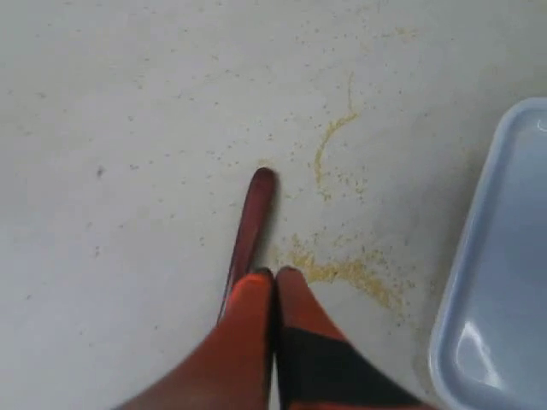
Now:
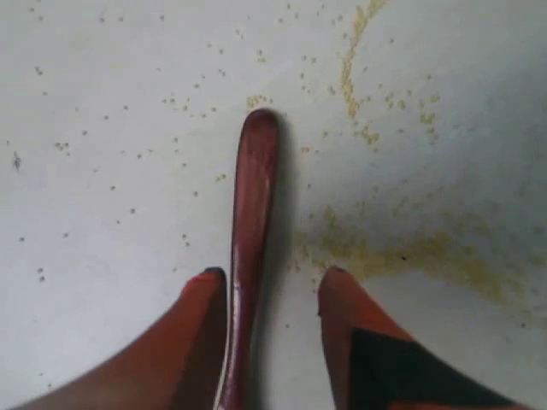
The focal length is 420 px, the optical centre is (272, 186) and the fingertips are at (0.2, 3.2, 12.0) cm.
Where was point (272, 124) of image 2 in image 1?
[272, 176]
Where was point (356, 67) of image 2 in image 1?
[324, 155]
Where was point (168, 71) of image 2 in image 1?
[213, 133]
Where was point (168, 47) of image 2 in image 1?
[216, 121]
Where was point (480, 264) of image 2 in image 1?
[379, 282]
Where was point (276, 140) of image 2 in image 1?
[272, 187]
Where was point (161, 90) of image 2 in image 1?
[206, 145]
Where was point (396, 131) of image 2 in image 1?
[341, 195]
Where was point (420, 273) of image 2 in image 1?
[343, 283]
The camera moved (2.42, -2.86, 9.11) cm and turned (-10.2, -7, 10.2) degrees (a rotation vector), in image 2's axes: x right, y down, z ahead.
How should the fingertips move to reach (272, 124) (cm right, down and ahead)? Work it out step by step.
Match in image 1: (272, 176)
Lens distortion: small
Corrected for the turn = (272, 176) rotated by (10.2, 7, -10.2) degrees = (315, 96)
Parallax in x = 315 − 272 = 43 px
Pixels from centre = 315 − 272 = 43 px
Depth = (focal length × move right − pixels from centre × move ahead) / parallax = (420 × 2.42 − 43 × 9.11) / 43 = (1016.4 − 391.73) / 43 = 624.67 / 43 = 14.5 cm
Right of the camera = (x − centre x) × depth / focal length = (272 − 272) × 14.5 / 420 = 0.0 cm
Down from the camera = (y − centre y) × depth / focal length = (124 − 186) × 14.5 / 420 = -2.1 cm
Offset = (right, down, depth) − fingertips = (0.0, -2.1, 14.5) − (0.2, 3.2, 12.0) = (-0.2, -5.3, 2.5) cm
If I closed now, would that point be between the fingertips? no
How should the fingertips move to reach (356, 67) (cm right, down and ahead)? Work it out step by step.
Match in image 1: (324, 155)
Lens distortion: small, but the point shifts too little to triangulate reliably
Depth by eye ≈ 14.9 cm
Right of the camera = (x − centre x) × depth / focal length = (356 − 272) × 14.9 / 420 = 3.0 cm
Down from the camera = (y − centre y) × depth / focal length = (67 − 186) × 14.9 / 420 = -4.2 cm
Offset = (right, down, depth) − fingertips = (3.0, -4.2, 14.9) − (0.2, 3.2, 12.0) = (2.8, -7.4, 2.9) cm
If I closed now, would that point be between the fingertips? no
